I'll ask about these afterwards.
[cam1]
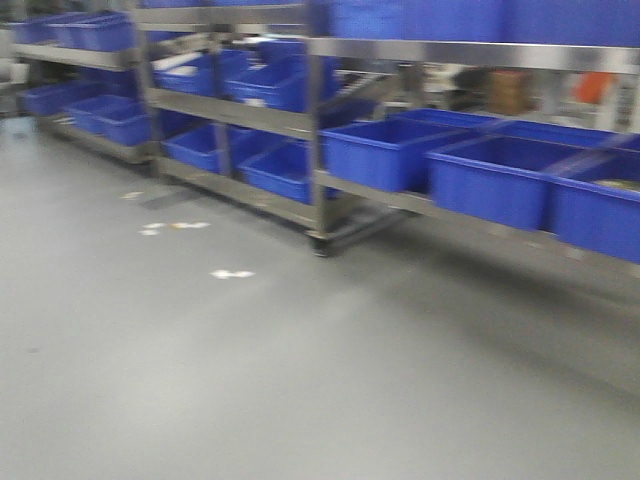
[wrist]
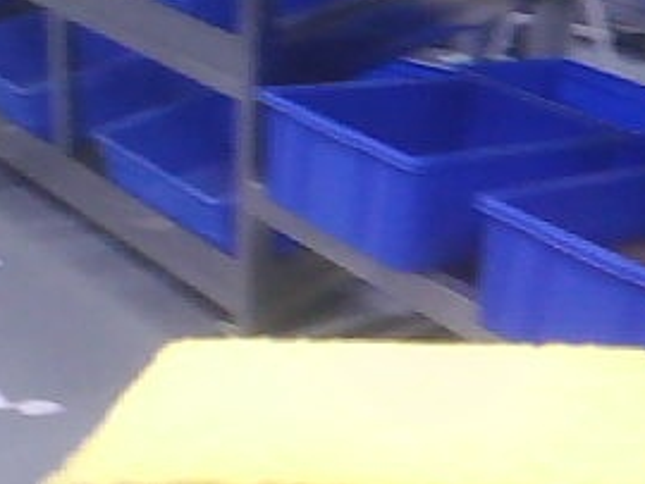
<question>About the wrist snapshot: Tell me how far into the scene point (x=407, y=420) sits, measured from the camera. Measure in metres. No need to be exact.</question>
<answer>0.1</answer>
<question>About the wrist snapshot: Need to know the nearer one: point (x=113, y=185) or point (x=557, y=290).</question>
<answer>point (x=557, y=290)</answer>
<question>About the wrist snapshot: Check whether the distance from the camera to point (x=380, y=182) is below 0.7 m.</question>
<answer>No.</answer>
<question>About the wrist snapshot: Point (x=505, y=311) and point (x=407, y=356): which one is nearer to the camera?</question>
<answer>point (x=407, y=356)</answer>
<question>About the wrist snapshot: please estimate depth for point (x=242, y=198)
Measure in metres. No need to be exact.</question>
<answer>1.9</answer>
